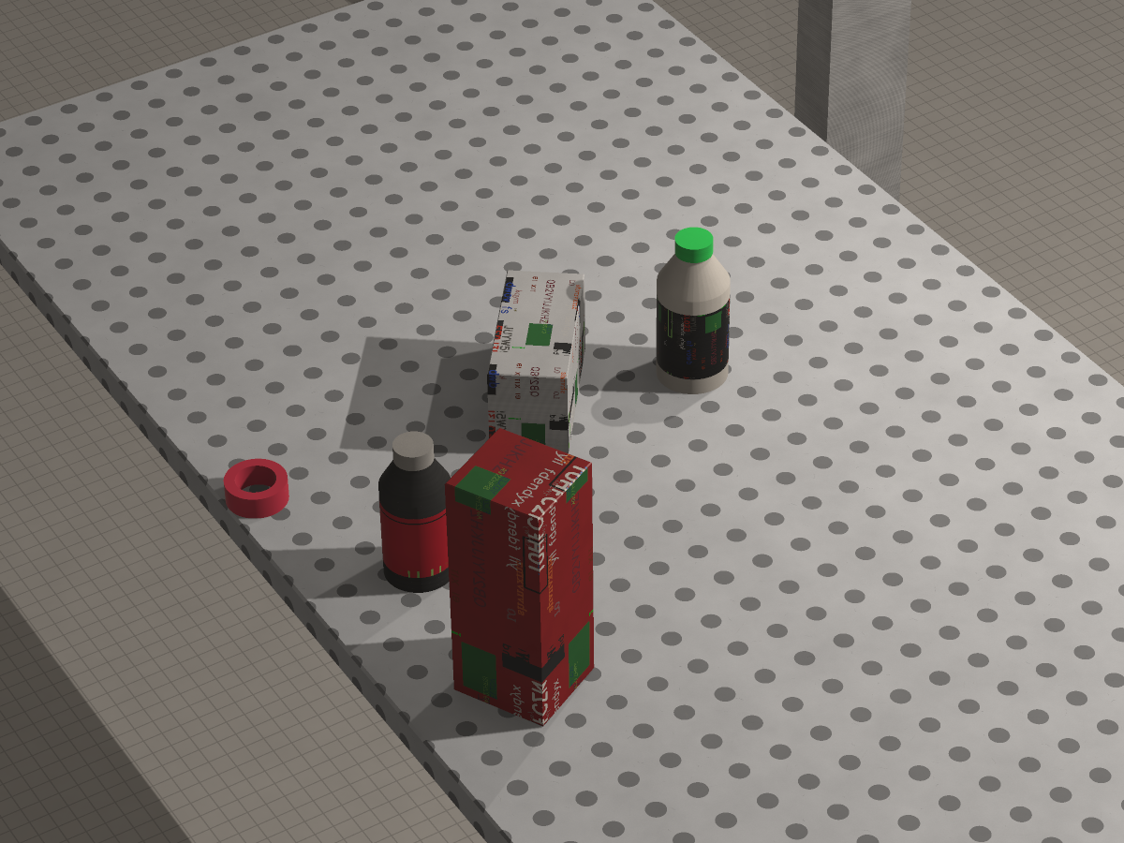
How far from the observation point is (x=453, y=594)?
2399 millimetres

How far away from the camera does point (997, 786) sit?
237.8 centimetres

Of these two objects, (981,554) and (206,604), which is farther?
(206,604)

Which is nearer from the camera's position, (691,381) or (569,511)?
(569,511)

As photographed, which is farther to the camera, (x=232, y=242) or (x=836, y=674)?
(x=232, y=242)

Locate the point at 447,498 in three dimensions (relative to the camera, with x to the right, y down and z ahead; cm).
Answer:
(-7.9, 5.3, 234.5)

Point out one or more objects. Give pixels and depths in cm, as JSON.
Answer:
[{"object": "bottle", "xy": [414, 516], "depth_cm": 249.5}]

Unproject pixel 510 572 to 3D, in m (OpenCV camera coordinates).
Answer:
(-0.036, 0.104, 2.354)

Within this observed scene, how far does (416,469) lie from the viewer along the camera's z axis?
2483mm

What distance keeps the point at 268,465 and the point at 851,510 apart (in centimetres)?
44.9

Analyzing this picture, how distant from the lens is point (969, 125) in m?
4.35

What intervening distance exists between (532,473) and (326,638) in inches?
10.53

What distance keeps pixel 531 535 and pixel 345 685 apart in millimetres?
1275

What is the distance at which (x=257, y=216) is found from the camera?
114.89 inches

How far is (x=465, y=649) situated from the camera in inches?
95.56

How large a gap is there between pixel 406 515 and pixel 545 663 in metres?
0.17

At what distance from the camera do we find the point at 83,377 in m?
3.97

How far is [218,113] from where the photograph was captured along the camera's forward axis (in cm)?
304.1
